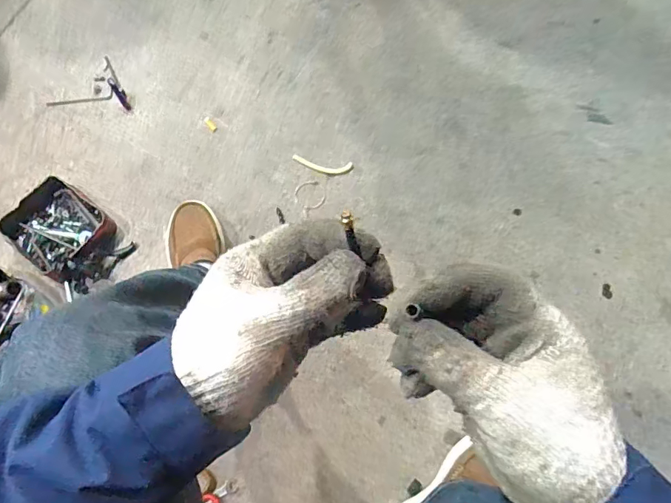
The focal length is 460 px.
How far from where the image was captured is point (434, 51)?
99.4 centimetres

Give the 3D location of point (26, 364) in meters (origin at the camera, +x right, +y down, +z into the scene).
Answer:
(-0.220, 0.080, 0.307)

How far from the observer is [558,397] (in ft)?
0.77

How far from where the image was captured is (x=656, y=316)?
884 millimetres

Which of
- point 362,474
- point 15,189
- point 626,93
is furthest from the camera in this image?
point 626,93

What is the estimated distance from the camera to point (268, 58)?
3.211 feet

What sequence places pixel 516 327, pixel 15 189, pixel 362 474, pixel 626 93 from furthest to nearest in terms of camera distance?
pixel 626 93
pixel 15 189
pixel 362 474
pixel 516 327

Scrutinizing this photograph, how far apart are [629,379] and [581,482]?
754mm

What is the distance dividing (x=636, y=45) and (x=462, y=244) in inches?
21.83

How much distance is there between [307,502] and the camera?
75.9cm

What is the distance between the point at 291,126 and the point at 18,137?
560 millimetres

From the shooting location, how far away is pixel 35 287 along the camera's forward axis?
31.43 inches

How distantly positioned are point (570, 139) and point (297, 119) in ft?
1.79

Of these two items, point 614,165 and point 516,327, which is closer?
point 516,327

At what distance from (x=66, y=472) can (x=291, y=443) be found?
1.949ft

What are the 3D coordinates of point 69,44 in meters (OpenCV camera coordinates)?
(-0.573, -0.445, 0.938)

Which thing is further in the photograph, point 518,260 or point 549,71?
point 549,71

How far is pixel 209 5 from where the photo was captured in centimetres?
99.1

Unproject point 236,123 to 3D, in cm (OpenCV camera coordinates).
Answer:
(-20.6, -26.6, 93.3)

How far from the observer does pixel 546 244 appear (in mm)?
915

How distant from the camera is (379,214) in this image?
2.951ft

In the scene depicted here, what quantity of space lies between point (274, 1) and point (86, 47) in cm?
41.9

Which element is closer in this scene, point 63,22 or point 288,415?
point 288,415
